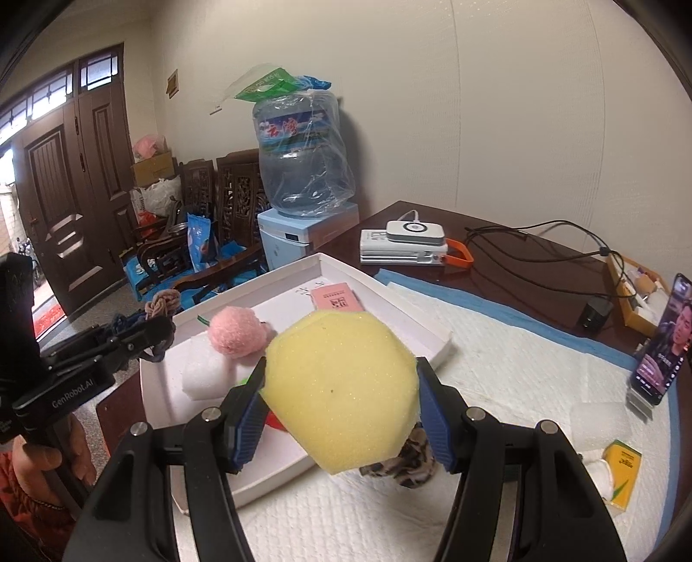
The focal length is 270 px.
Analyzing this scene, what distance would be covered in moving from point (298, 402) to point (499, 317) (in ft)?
1.082

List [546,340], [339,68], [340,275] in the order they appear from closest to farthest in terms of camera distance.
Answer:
[546,340] → [340,275] → [339,68]

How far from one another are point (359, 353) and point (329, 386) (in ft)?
0.057

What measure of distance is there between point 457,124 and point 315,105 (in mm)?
382

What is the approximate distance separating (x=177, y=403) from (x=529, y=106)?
869 millimetres

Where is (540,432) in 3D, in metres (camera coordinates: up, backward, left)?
(-0.044, -0.058, -0.062)

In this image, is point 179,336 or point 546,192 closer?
point 179,336

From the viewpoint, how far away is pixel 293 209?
766 mm

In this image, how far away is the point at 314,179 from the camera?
0.707m

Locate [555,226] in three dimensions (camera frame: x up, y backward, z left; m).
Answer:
(0.173, -0.515, -0.549)

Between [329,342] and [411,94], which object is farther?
[411,94]

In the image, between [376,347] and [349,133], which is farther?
[349,133]

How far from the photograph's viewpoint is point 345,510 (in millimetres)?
160

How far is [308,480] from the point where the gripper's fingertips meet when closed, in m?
0.137

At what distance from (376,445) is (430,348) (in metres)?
0.225

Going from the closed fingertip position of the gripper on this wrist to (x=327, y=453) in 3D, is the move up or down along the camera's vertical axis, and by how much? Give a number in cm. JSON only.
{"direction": "down", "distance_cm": 1.9}

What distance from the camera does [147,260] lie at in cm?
113.0

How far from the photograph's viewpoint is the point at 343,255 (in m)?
0.487

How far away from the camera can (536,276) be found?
1.308ft

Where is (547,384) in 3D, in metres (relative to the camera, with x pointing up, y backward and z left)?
(-0.105, -0.225, -0.233)

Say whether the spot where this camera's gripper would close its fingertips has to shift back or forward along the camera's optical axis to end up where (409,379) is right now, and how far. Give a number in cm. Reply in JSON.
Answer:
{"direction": "back", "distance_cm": 3.1}

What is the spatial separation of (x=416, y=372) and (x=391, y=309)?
0.227 meters

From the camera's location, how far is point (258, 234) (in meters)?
1.160

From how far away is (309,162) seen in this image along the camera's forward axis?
675 mm

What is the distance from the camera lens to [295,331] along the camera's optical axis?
0.111 metres

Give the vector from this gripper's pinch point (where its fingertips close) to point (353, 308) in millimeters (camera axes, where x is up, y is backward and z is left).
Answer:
(17, -188, -10)

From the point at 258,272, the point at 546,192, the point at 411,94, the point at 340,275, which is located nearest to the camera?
the point at 340,275
